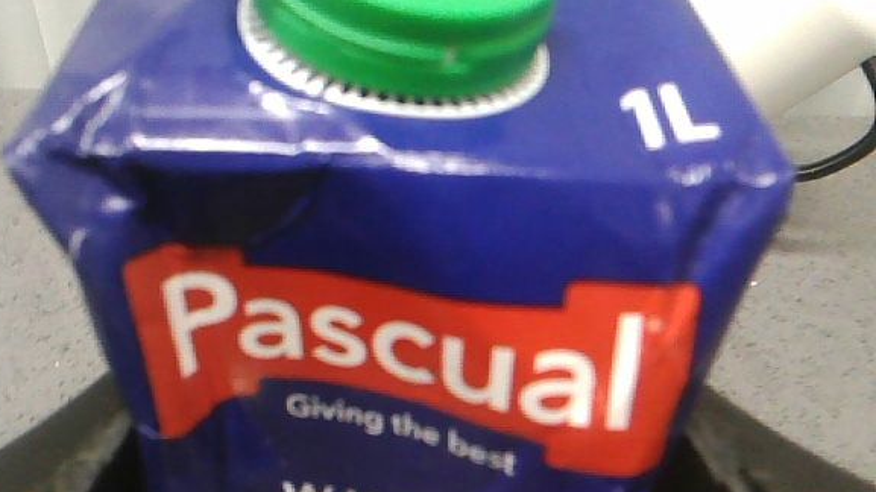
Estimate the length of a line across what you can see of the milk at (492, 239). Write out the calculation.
Actual size ≈ 5.7 cm
Edges: (56, 239), (770, 239)
Size in the image = 770 − 56 = 714 px
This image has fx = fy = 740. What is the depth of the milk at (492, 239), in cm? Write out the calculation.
Distance = focal length × actual size ÷ size in the image = 740 × 5.7 ÷ 714 = 5.9 cm
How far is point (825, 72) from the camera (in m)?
0.316
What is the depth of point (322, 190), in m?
0.058
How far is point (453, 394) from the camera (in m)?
0.068
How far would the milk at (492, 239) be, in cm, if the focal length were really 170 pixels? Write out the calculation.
Distance = focal length × actual size ÷ size in the image = 170 × 5.7 ÷ 714 = 1.4 cm
